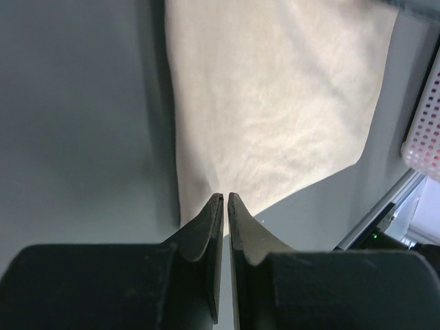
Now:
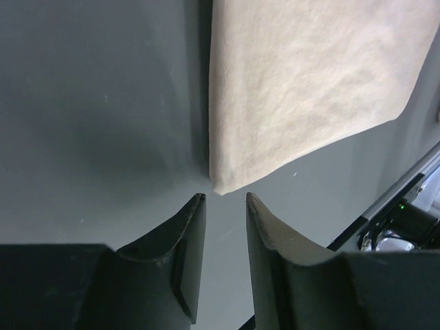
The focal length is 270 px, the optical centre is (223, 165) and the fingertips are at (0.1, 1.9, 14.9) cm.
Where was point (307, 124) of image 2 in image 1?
[269, 182]
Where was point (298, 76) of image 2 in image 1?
[255, 145]
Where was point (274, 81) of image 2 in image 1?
[234, 153]
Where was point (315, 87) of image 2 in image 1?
[273, 151]
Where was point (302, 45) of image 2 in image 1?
[255, 121]
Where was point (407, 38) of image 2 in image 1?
[355, 102]
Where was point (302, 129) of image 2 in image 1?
[265, 188]
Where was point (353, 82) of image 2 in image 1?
[309, 141]
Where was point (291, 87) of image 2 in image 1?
[250, 155]
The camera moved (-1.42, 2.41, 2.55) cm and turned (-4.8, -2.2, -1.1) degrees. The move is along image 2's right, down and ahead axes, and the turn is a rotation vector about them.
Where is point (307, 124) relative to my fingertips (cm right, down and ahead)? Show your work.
In image 1: (269, 182)
Lens distortion: small
Corrected for the turn = (269, 182) rotated by (4.8, 2.2, 1.1) degrees = (280, 160)
Disparity in y = 160 - 124 = 36 px
Pixels from centre = 160 - 165 = -5 px
Depth = (focal length * move down - pixels from centre * move ahead) / disparity = (270 * 2.41 - (-5) * 2.55) / 36 = (650.7 - (-12.75)) / 36 = 663.45 / 36 = 18.4 cm
Right of the camera = (x - centre x) * depth / focal length = (307 - 223) * 18.4 / 270 = 5.7 cm
Down from the camera = (y - centre y) * depth / focal length = (124 - 165) * 18.4 / 270 = -2.8 cm
From the fingertips = (right, down, depth) - fingertips = (5.7, -2.8, 18.4) - (0.1, 1.9, 14.9) = (5.6, -4.7, 3.5) cm
Between the fingers? no
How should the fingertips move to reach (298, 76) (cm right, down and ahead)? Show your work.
In image 1: (255, 145)
Lens distortion: small
Corrected for the turn = (255, 145) rotated by (4.8, 2.2, 1.1) degrees = (267, 123)
Disparity in y = 123 - 76 = 47 px
Pixels from centre = 123 - 165 = -42 px
Depth = (focal length * move down - pixels from centre * move ahead) / disparity = (270 * 2.41 - (-42) * 2.55) / 47 = (650.7 - (-107.1)) / 47 = 757.8 / 47 = 16.1 cm
Right of the camera = (x - centre x) * depth / focal length = (298 - 223) * 16.1 / 270 = 4.5 cm
Down from the camera = (y - centre y) * depth / focal length = (76 - 165) * 16.1 / 270 = -5.3 cm
From the fingertips = (right, down, depth) - fingertips = (4.5, -5.3, 16.1) - (0.1, 1.9, 14.9) = (4.4, -7.2, 1.2) cm
Between the fingers? no
